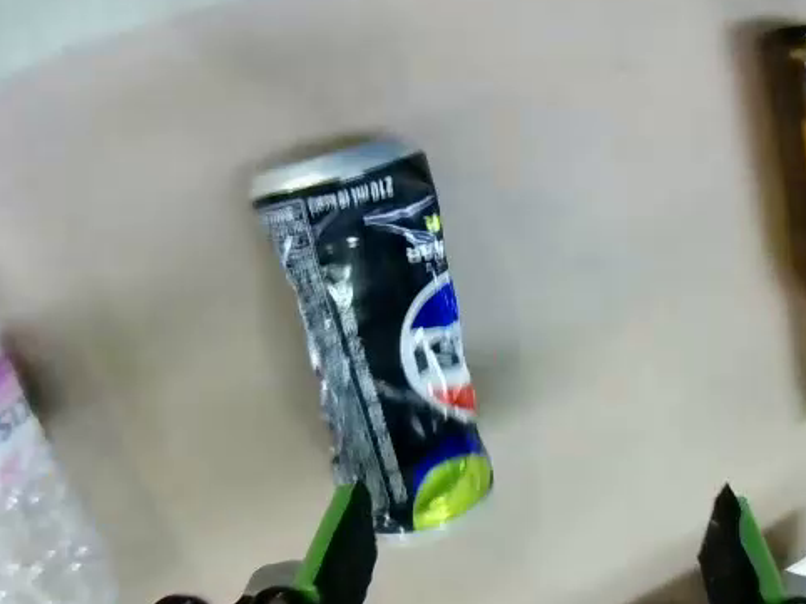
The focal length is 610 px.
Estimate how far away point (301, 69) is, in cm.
17.3
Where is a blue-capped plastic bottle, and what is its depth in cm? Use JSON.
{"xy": [34, 566], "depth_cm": 15.6}
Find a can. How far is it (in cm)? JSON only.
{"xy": [350, 216], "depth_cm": 14.9}
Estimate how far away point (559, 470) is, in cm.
24.6
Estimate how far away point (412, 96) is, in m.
0.19
